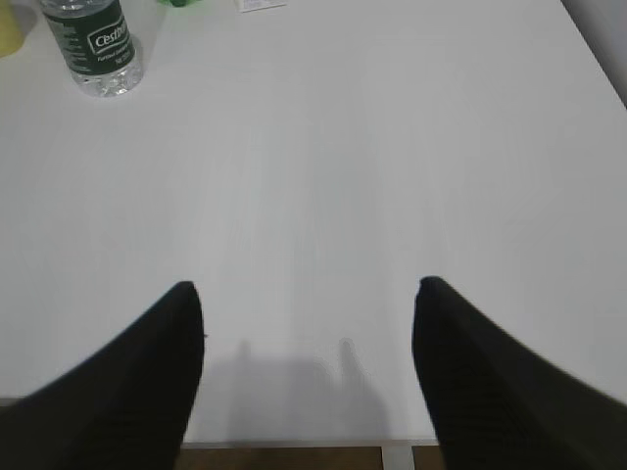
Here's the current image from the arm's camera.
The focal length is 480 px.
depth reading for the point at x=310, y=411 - 27 centimetres
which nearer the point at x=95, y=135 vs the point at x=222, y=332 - the point at x=222, y=332
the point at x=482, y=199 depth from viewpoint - 36 centimetres
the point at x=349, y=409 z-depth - 27 centimetres
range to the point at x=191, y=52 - 46 centimetres
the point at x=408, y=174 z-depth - 37 centimetres
